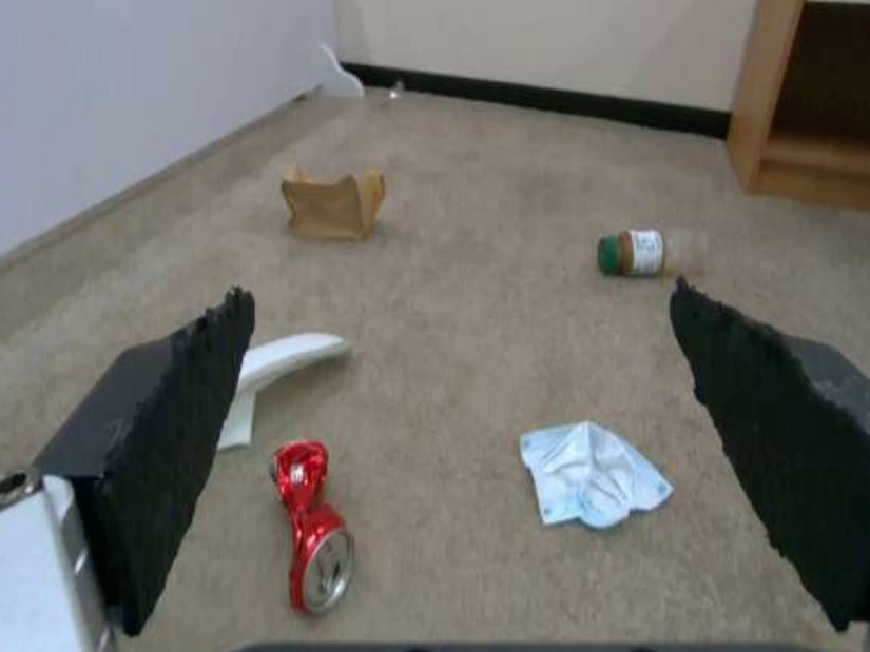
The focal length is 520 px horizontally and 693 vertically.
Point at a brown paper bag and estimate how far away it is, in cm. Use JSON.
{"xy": [336, 211], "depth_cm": 84.5}
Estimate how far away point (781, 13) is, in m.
0.989
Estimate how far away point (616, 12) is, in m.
1.300
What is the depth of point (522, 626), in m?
0.408
